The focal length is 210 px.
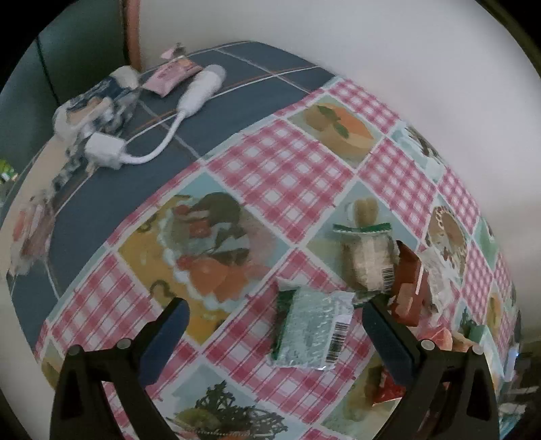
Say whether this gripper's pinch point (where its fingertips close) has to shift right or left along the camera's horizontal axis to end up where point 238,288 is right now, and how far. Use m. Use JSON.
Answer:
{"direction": "left", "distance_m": 0.029}

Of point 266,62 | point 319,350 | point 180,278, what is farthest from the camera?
point 266,62

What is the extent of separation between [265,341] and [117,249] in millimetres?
156

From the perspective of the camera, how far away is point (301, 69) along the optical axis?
1.055 ft

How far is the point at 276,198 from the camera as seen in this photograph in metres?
0.202

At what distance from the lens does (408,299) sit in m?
0.154

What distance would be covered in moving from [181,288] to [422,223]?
0.991ft

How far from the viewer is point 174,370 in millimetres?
131

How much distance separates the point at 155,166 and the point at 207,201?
78 mm

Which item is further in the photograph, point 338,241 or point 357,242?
point 338,241

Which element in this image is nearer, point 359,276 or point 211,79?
point 359,276

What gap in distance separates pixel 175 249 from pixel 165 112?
196 millimetres

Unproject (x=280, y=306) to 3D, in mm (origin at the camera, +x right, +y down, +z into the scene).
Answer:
(5, 53, 156)

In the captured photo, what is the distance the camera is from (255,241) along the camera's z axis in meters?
0.183

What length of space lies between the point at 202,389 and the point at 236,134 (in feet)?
0.859

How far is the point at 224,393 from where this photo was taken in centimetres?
13.3

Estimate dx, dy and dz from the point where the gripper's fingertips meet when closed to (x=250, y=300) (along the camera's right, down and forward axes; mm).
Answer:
(-19, 17, 35)

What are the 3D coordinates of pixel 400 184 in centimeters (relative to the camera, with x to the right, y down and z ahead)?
(18.0, -7.5, 25.1)

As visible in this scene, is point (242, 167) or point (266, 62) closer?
point (242, 167)

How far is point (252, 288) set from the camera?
0.554ft

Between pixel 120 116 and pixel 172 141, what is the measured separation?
0.085m

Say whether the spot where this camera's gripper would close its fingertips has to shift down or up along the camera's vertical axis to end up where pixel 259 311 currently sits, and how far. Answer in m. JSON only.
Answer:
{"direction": "down", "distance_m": 0.026}

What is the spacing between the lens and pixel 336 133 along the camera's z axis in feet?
0.841

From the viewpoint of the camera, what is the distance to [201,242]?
0.173 meters

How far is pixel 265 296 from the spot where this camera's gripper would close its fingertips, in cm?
4.1

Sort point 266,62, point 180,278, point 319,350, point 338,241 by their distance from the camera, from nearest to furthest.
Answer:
1. point 319,350
2. point 180,278
3. point 338,241
4. point 266,62

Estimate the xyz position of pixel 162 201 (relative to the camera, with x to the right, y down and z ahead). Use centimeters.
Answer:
(-10.7, -3.5, 17.8)
